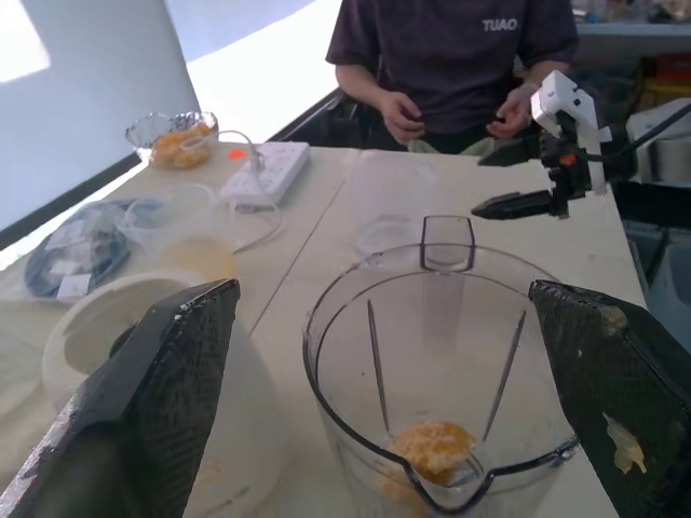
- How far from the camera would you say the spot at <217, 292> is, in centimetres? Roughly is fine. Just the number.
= 9
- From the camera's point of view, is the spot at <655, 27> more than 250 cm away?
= no
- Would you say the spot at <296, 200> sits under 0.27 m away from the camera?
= no
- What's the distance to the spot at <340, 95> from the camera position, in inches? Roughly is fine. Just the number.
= 45
